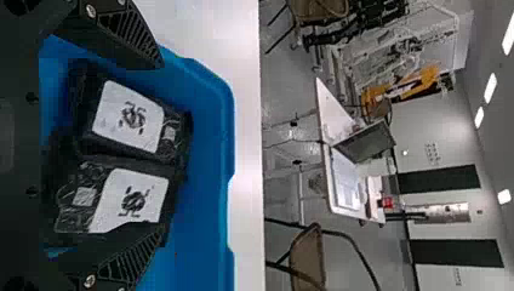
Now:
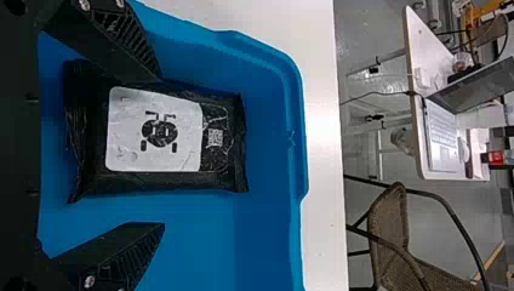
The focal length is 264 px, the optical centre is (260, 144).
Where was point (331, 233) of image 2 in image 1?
[252, 232]
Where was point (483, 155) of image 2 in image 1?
[379, 201]
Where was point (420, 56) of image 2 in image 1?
[327, 116]
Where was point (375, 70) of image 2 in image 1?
[294, 124]
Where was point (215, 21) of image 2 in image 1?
hidden
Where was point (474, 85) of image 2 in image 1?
[365, 140]
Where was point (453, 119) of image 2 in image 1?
[353, 167]
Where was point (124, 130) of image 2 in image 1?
[109, 109]
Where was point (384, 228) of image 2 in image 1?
[304, 265]
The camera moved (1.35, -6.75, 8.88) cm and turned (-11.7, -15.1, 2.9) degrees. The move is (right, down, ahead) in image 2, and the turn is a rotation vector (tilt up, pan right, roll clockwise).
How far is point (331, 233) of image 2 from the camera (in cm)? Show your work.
In image 1: (252, 232)
Lens distortion: small
Corrected for the turn = (252, 232) rotated by (11.7, 15.1, -2.9) degrees = (325, 175)
Shift in y = 175 - 233 = -58 px
Pixels from centre = 175 - 144 = 31 px
Depth = (focal length * move down - pixels from centre * move ahead) / shift = (264 * (-6.75) - 31 * 8.88) / (-58) = (-1782 - 275.28) / (-58) = -2057.28 / (-58) = 35.5 cm
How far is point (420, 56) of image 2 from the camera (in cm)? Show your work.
In image 1: (327, 116)
Lens distortion: small
Corrected for the turn = (327, 116) rotated by (11.7, 15.1, -2.9) degrees = (411, 47)
Shift in x = 411 - 420 = -9 px, too small to triangulate
Depth ~ 91.8 cm
